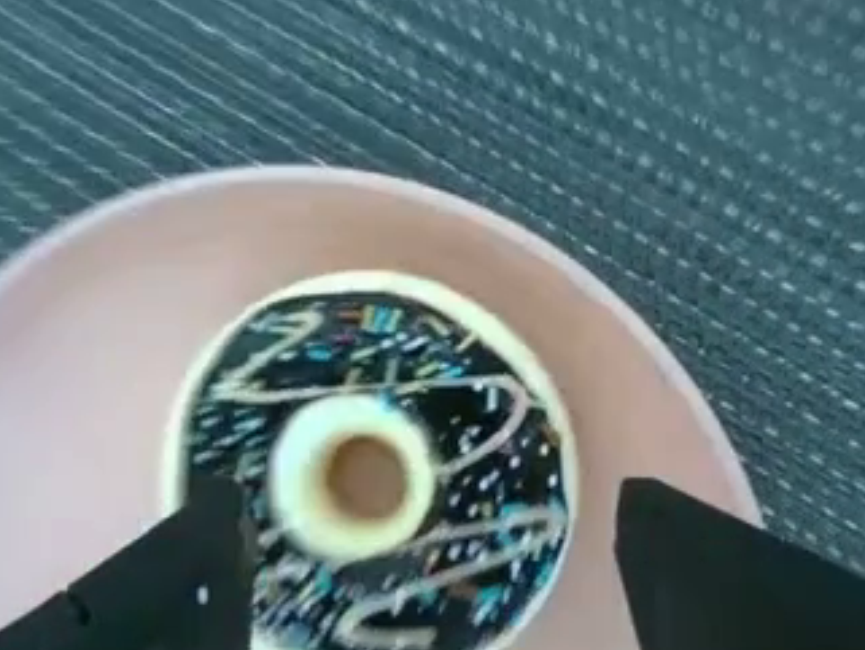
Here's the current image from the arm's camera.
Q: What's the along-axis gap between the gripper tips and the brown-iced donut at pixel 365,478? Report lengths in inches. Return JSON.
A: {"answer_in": 2}
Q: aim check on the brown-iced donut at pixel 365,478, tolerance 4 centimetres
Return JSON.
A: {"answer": true}
